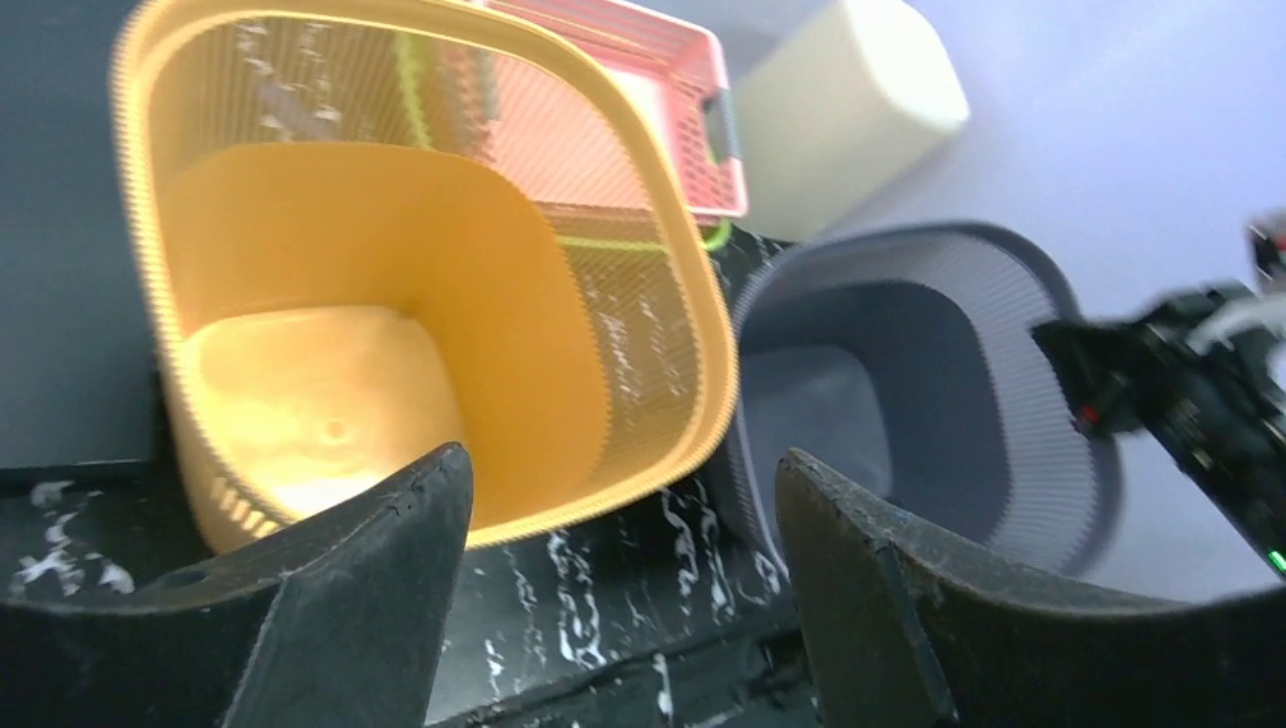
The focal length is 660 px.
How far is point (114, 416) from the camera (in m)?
0.39
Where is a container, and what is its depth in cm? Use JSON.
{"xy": [850, 105], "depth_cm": 73.1}
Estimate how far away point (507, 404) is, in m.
0.49
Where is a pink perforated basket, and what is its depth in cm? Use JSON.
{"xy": [658, 52], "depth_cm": 71.8}
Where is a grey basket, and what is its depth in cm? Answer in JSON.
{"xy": [900, 382], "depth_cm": 62.9}
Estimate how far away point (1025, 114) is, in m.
0.79
